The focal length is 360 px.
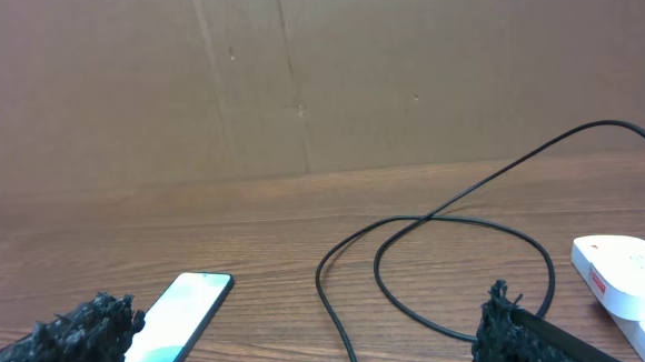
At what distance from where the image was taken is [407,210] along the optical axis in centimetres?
49.5

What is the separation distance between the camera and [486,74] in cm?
54.2

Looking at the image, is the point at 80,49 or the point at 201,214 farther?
the point at 80,49

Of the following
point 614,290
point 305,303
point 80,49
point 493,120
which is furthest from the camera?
point 80,49

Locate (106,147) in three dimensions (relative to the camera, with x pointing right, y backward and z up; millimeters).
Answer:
(-453, -735, 71)

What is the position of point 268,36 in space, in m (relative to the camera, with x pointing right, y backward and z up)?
(-0.087, -0.579, 0.234)

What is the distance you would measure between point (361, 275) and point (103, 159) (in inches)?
25.22

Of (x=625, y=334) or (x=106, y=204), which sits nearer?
(x=625, y=334)

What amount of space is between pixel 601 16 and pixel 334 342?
0.533 m

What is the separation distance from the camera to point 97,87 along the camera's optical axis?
68.0 centimetres

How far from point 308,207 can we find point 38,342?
0.489m

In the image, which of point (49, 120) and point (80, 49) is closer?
point (80, 49)

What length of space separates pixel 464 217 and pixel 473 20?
0.280m

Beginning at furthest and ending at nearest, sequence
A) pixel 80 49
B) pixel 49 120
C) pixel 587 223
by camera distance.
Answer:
pixel 49 120
pixel 80 49
pixel 587 223

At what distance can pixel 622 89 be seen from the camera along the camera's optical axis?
0.519 metres

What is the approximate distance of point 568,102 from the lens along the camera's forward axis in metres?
0.539

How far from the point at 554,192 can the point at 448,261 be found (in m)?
0.201

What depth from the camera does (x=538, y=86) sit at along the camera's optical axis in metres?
0.536

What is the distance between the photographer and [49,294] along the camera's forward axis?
0.448m

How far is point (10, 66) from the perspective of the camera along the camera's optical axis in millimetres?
698

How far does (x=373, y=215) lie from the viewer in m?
0.497

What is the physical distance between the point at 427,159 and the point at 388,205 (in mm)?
148

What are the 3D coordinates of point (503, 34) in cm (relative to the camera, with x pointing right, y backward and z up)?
(25.4, -51.6, 20.6)
